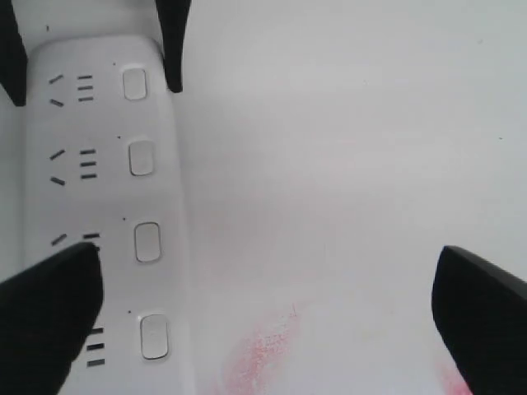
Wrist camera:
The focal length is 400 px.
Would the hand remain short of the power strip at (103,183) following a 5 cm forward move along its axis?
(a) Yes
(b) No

(a)

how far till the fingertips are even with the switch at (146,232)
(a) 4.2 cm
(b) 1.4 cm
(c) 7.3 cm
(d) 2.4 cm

(c)

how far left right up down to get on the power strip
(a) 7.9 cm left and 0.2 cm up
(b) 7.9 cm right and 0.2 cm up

(a)

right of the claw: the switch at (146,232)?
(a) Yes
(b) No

(b)

